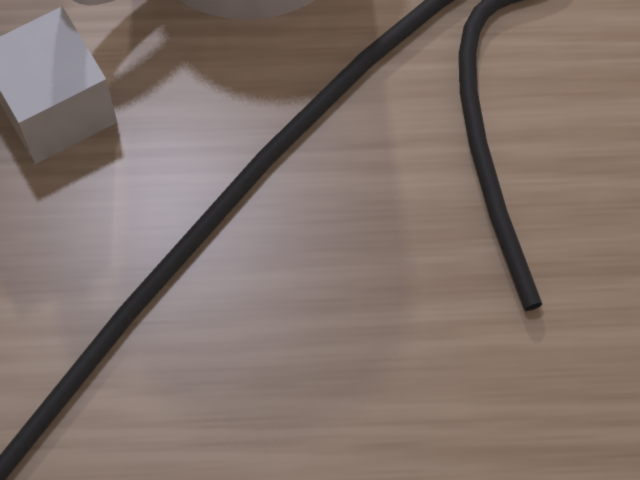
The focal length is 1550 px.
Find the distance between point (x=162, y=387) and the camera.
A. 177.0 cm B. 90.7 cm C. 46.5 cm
C
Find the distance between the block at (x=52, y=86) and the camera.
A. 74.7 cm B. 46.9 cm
B
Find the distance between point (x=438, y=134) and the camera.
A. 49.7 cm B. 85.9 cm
A
